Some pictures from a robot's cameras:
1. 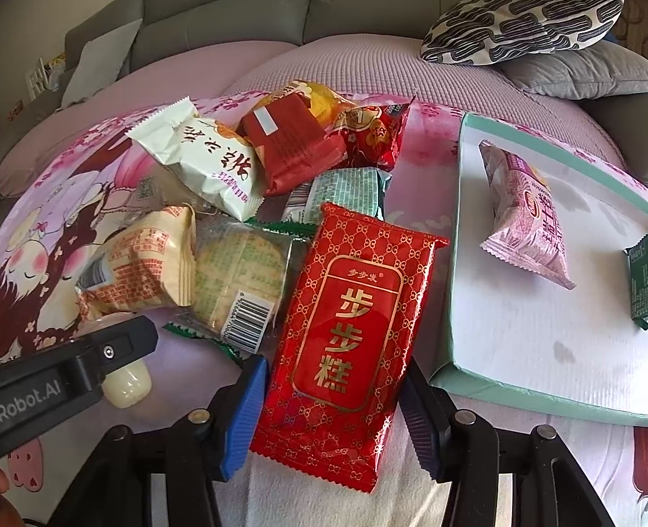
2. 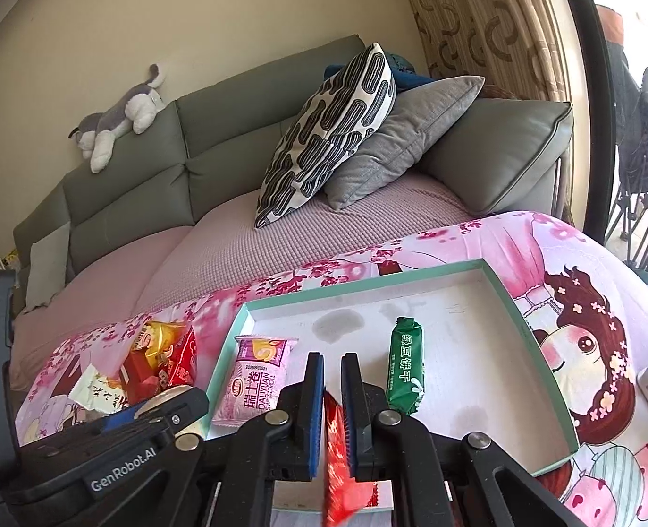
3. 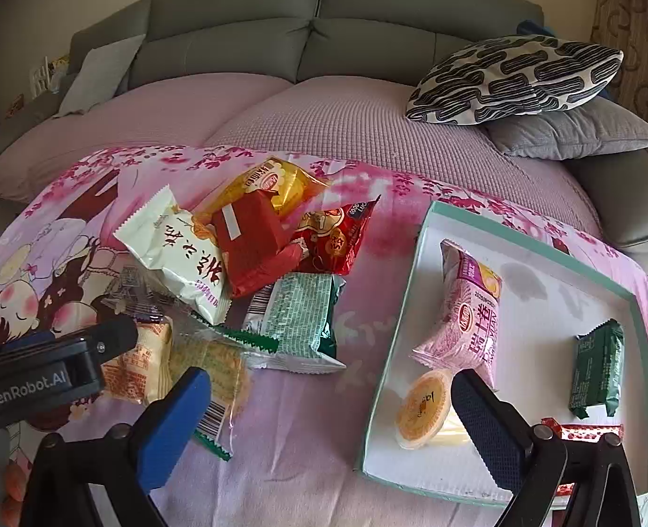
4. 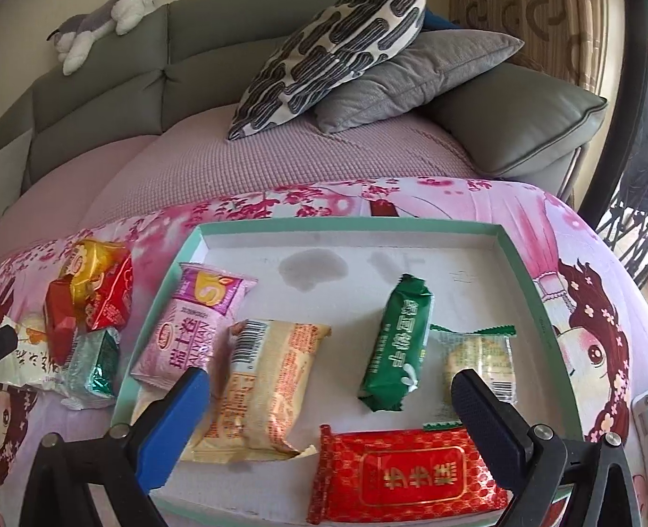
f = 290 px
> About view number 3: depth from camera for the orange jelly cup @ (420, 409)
13.6 cm
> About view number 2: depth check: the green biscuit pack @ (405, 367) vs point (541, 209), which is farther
Point (541, 209)
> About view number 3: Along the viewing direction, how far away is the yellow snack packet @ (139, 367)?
12.8 cm
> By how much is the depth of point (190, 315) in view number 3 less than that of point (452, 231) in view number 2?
23.0 cm
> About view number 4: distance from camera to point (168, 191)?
39.4 cm
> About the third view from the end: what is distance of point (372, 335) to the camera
28.7 cm
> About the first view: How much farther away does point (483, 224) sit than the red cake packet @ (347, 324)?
6.0 cm
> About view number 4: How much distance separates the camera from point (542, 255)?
24.2 cm
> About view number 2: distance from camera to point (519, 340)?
21.0 cm
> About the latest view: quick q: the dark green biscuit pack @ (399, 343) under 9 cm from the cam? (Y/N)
N
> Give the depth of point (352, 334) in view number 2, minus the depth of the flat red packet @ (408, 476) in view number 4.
17.6 cm
